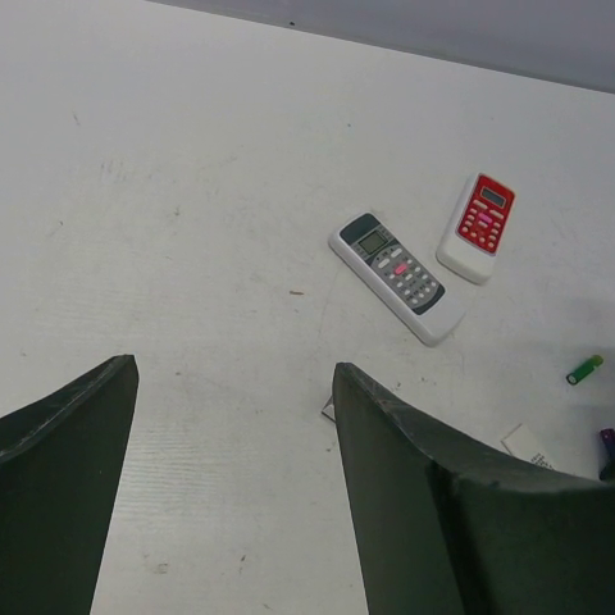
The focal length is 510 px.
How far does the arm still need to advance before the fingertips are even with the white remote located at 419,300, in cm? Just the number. 20
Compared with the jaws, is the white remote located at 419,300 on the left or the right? right
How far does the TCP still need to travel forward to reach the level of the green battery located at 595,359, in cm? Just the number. 18
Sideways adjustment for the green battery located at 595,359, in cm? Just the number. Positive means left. -32
